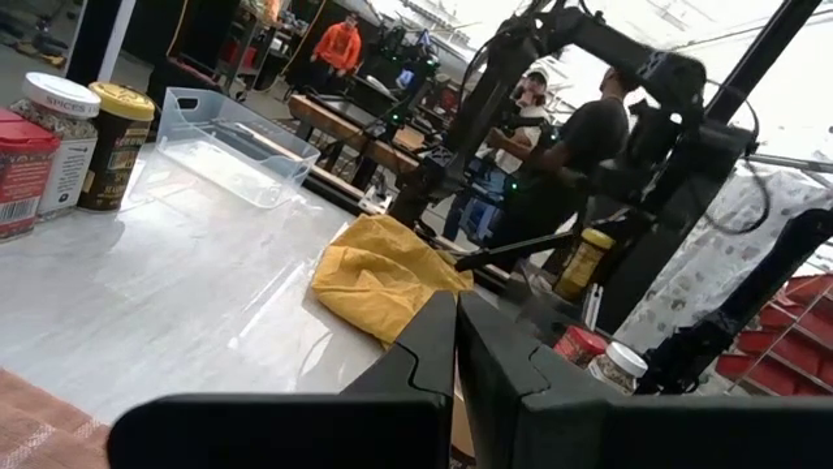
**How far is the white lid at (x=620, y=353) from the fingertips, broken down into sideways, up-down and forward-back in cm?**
21.3 to the right, then 22.6 down, then 30.2 forward

